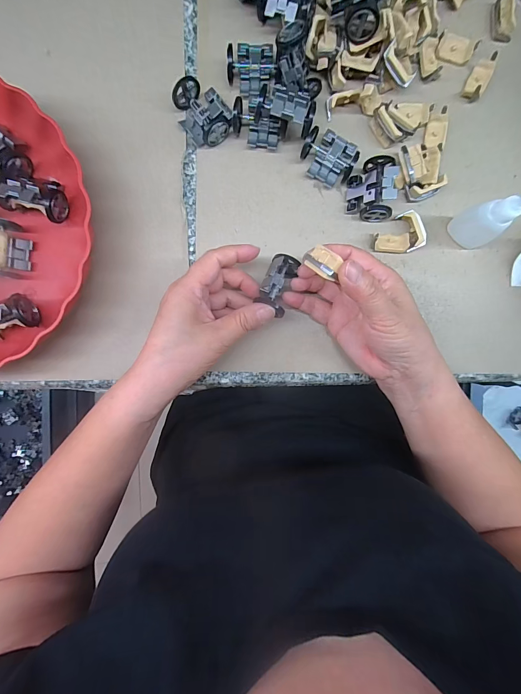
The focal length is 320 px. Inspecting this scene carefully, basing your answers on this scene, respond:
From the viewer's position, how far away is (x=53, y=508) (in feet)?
0.777

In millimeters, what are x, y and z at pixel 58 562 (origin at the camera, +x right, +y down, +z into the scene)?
(-153, 164, 240)

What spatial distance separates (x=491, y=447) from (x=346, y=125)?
324 mm

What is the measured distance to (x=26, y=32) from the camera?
0.969 ft

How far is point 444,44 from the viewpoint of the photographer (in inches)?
11.53

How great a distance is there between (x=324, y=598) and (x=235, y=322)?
17.7cm

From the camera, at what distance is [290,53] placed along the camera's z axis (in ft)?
0.866

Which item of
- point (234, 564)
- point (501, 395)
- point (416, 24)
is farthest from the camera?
point (501, 395)

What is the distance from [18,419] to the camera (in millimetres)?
939

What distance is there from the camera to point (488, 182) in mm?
298

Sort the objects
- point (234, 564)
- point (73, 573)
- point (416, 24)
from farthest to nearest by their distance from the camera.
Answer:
point (416, 24) → point (73, 573) → point (234, 564)

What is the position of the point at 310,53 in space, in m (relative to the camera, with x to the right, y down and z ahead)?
(0.044, -0.262, 0.281)

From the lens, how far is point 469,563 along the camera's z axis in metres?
0.168

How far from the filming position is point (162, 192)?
0.293 meters

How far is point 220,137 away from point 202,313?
0.174 m

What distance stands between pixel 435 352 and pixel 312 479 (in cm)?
13.8

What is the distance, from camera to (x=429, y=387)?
10.06 inches

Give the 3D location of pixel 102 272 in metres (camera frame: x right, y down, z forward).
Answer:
(-0.148, -0.069, 0.295)

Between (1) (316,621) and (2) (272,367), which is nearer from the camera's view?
(1) (316,621)

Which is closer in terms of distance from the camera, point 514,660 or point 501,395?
point 514,660

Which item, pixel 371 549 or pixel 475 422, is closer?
pixel 371 549

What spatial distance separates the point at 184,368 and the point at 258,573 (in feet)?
0.438

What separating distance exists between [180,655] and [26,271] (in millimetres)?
313
